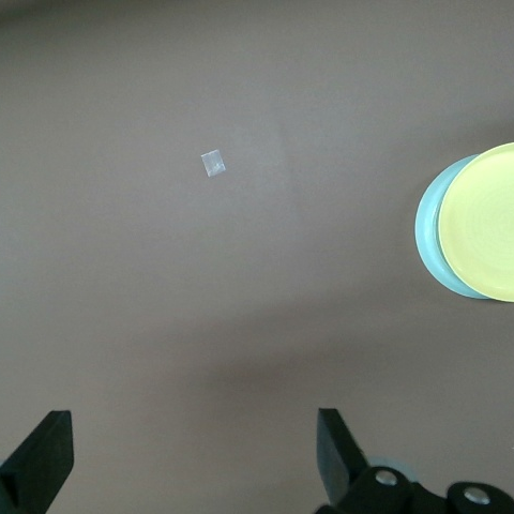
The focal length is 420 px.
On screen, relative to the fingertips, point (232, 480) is lower.
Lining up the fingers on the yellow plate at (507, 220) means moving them 32.2 cm right and 8.2 cm up.
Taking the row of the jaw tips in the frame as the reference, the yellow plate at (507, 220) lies above it.
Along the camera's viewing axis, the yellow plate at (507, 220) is 44.9 cm out.
